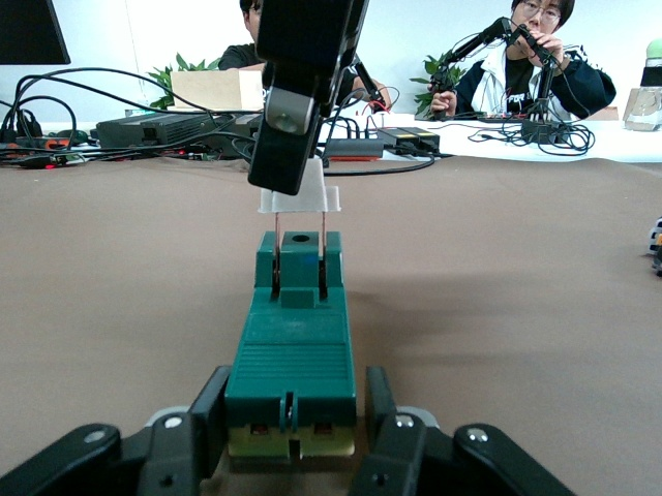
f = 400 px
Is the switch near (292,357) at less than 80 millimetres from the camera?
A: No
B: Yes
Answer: A
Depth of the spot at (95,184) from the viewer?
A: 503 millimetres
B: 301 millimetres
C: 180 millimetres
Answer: A
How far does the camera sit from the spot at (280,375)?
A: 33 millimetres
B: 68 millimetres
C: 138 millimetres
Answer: C
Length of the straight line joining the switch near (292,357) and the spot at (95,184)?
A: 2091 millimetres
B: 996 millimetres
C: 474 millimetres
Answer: C
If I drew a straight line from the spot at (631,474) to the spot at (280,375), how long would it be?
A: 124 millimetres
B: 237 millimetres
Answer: A
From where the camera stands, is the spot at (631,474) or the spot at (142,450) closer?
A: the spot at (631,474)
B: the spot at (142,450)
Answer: B
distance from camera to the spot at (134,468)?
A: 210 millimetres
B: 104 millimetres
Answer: B
